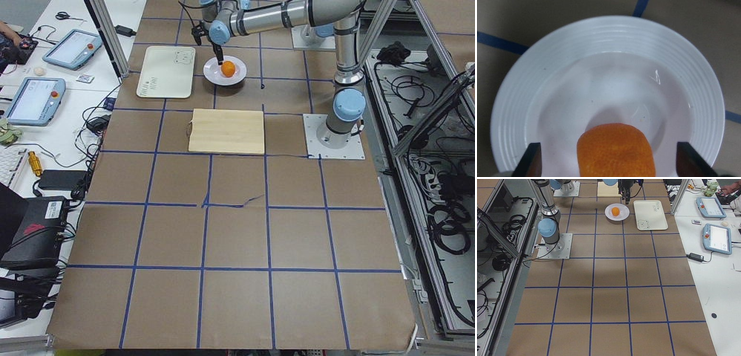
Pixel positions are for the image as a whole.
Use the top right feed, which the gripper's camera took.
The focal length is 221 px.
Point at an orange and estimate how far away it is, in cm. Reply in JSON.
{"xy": [617, 154], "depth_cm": 17.8}
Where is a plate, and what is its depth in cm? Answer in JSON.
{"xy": [602, 29], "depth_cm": 18.7}
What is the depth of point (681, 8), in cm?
22.1
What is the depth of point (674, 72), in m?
0.209
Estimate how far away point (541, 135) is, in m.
0.220
